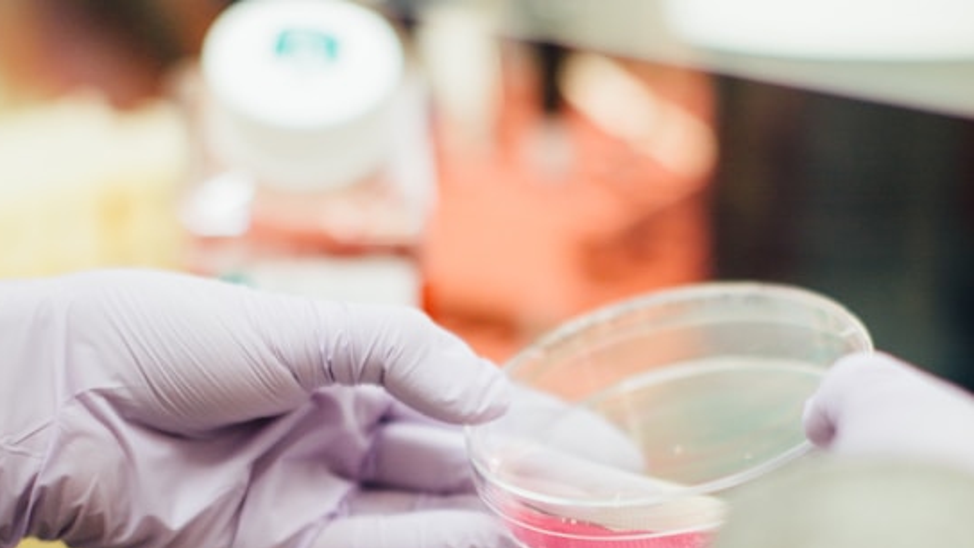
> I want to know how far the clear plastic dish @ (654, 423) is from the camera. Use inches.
19.0 in
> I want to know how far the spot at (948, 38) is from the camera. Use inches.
22.6 in
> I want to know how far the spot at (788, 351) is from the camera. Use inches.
18.3 in
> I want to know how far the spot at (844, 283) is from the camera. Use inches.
23.1 in
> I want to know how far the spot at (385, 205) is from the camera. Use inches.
24.1 in
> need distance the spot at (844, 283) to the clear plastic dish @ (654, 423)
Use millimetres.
130 mm
